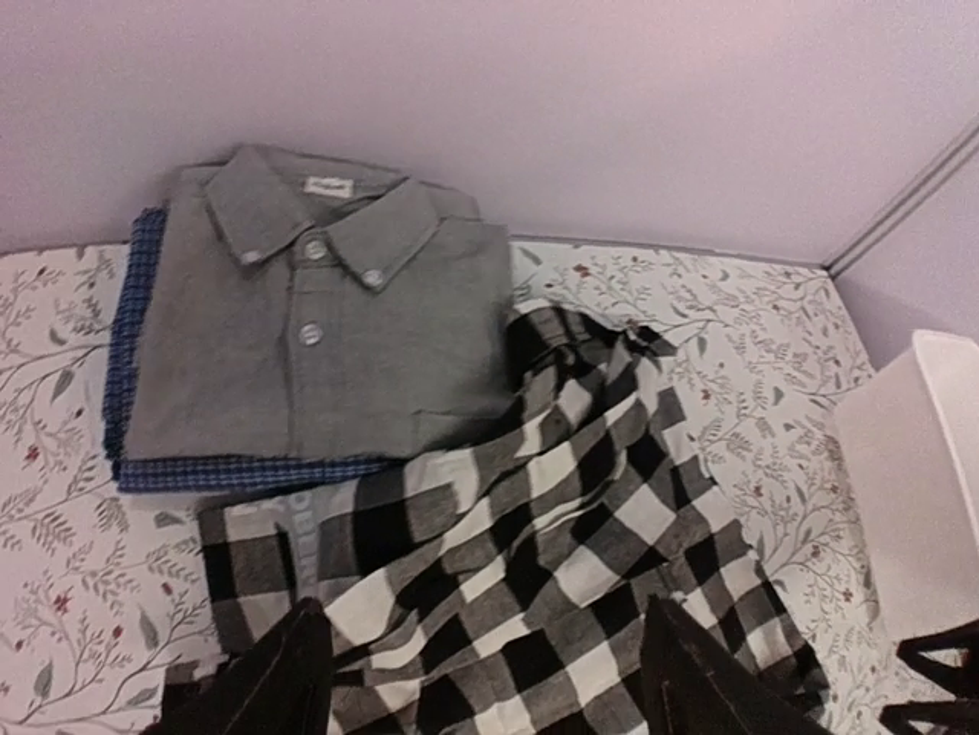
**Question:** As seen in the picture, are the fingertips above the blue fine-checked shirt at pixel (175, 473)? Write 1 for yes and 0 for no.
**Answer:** 0

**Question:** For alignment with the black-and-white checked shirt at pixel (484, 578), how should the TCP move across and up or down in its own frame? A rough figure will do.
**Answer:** left by 2 millimeters; down by 180 millimeters

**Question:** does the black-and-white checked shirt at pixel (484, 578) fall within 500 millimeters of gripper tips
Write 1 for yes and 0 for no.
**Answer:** 1

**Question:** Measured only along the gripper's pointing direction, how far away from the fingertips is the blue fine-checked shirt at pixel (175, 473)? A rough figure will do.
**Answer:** 153 millimeters

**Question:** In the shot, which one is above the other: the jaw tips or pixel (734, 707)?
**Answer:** the jaw tips

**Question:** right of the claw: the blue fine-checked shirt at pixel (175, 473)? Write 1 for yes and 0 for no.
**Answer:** 0

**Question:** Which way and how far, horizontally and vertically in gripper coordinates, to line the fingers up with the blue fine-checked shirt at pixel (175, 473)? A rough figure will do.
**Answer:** left by 188 millimeters; down by 91 millimeters

